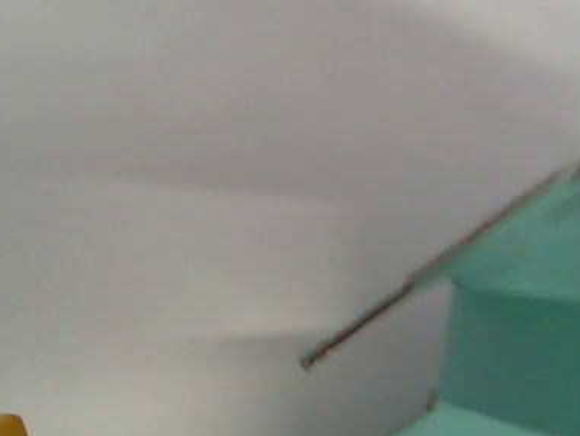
What's the as-the-crow-flies distance from pixel (323,400) to pixel (371,54) (cm)? ~15.7 centimeters
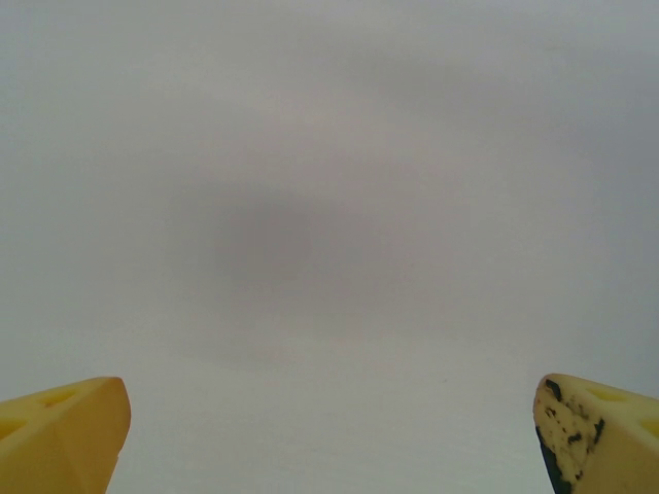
What's the as-the-crow-flies distance from pixel (44,30) to pixel (345,477) (cm)? ~29.1 centimeters
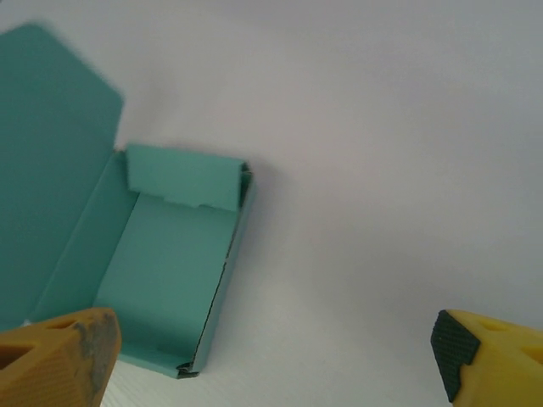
What's the as-the-crow-flies distance from pixel (30,185) to pixel (429,276) (cm)? ~26.8 centimeters
